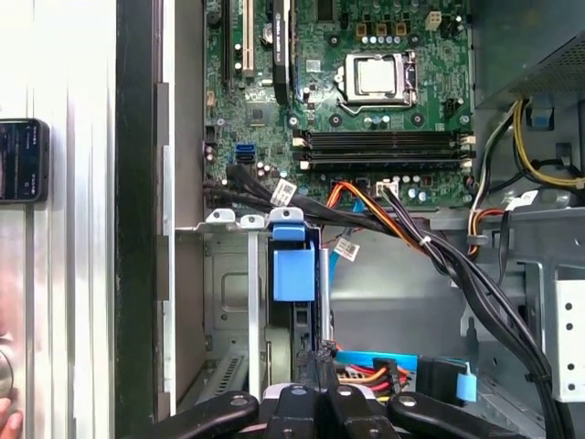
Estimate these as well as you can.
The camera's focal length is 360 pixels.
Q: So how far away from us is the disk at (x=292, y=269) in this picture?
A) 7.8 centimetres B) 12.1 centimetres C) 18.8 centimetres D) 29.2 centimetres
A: C
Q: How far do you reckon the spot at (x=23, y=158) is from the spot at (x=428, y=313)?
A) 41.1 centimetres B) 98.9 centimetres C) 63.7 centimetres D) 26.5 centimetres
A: A
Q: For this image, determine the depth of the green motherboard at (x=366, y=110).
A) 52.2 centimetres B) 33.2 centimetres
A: B
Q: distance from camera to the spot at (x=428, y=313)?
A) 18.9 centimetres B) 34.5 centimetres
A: B
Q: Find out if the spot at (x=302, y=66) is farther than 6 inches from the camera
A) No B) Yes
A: B
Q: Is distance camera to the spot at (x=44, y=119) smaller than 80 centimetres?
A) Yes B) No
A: A
